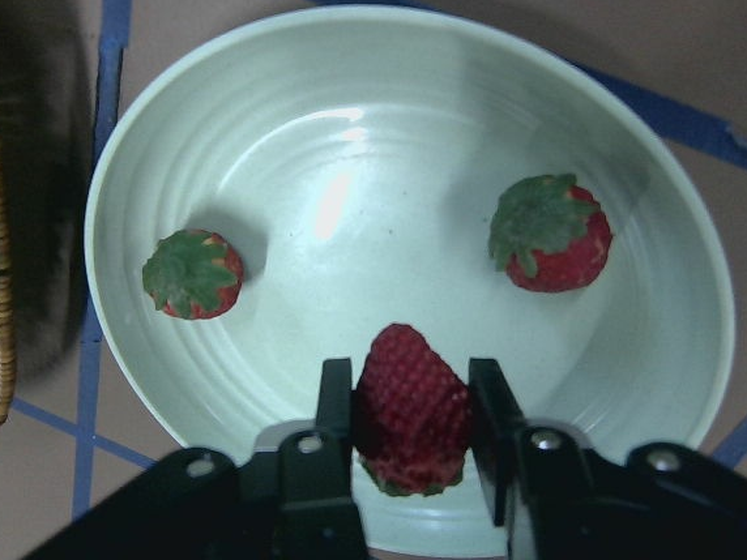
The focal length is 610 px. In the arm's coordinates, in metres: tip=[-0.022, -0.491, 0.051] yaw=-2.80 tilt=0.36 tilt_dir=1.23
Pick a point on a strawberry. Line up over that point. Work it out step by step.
Strawberry: at (412, 400)
Going straight down, the gripper lands at: (411, 393)
Gap right in the image ~ 0.003 m
Gap up in the image ~ 0.014 m
Image right, in the arm's axes = (cos(yaw), sin(yaw)) = (cos(-2.80), sin(-2.80)) = (-0.942, -0.335)
Image up, in the arm's axes = (-sin(yaw), cos(yaw)) = (0.335, -0.942)
Move = gap right * image right + gap up * image up = 0.003 * (-0.942, -0.335) + 0.014 * (0.335, -0.942) = (0.002, -0.014) m
New position = tip + move = (-0.022, -0.491) + (0.002, -0.014) = (-0.020, -0.505) m
Length of the move = sqrt(0.002**2 + (-0.014)**2) = 0.014 m
Lined up already (within 0.02 m)? 0.014 < 0.02, so yes
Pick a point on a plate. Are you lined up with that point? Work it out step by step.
Plate: at (350, 141)
Going straight down, the gripper lands at: (411, 393)
Gap right in the image ~ -0.026 m
Gap up in the image ~ 0.054 m
Image right, in the arm's axes = (cos(yaw), sin(yaw)) = (cos(-2.80), sin(-2.80)) = (-0.942, -0.335)
Image up, in the arm's axes = (-sin(yaw), cos(yaw)) = (0.335, -0.942)
Move = gap right * image right + gap up * image up = -0.026 * (-0.942, -0.335) + 0.054 * (0.335, -0.942) = (0.043, -0.042) m
New position = tip + move = (-0.022, -0.491) + (0.043, -0.042) = (0.021, -0.533) m
Length of the move = sqrt(0.043**2 + (-0.042)**2) = 0.060 m
Lined up (within 0.02 m)? 0.060 >= 0.02, so no
